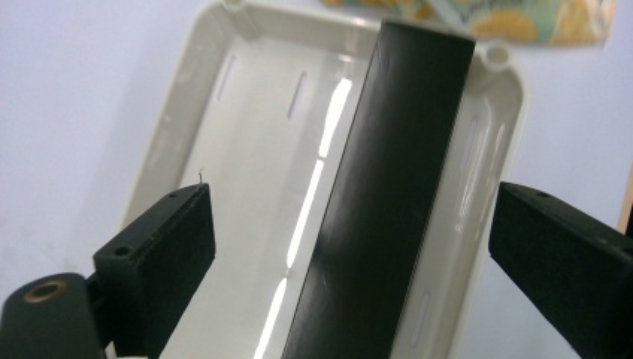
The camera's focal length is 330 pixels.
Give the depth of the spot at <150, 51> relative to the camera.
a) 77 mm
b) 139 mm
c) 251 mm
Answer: c
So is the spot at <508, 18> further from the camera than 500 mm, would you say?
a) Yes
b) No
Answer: b
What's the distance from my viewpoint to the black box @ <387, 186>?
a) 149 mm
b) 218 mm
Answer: a
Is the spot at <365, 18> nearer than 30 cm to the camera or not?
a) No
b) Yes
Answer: b
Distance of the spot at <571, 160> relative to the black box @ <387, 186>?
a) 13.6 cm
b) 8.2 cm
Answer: a
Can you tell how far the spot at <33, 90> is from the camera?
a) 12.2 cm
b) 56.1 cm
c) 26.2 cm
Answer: c
